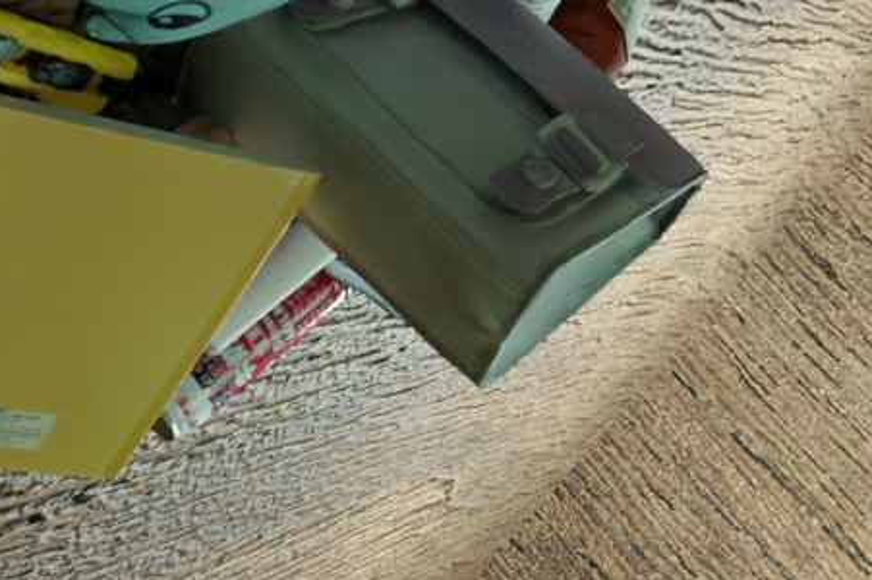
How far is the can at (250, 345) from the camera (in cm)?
100.2
